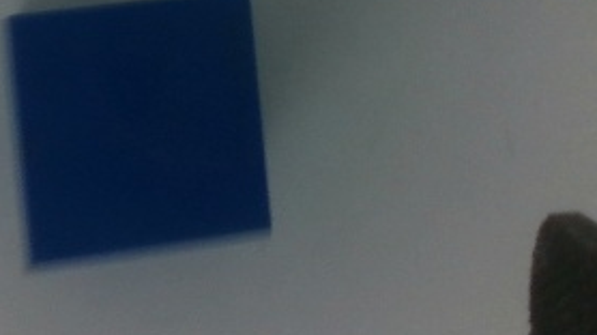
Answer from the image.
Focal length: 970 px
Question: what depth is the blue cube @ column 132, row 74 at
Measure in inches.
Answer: 8.0in

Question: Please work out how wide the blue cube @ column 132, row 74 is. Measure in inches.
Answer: 2.0in

